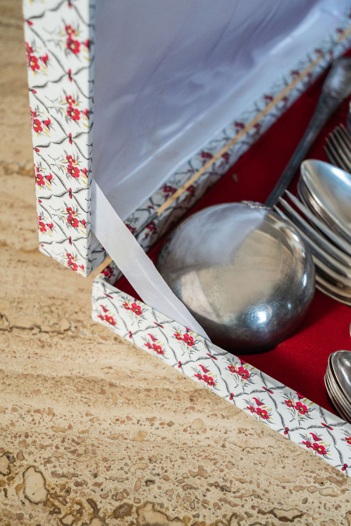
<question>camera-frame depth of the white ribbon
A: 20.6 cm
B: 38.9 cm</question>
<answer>B</answer>
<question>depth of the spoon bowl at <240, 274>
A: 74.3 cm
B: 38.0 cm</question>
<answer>B</answer>
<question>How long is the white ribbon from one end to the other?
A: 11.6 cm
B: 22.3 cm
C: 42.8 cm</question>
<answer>A</answer>
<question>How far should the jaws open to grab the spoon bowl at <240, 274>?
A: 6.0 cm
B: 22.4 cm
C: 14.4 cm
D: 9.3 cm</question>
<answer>D</answer>
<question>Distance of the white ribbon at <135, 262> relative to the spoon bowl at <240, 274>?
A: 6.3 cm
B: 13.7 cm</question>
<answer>A</answer>
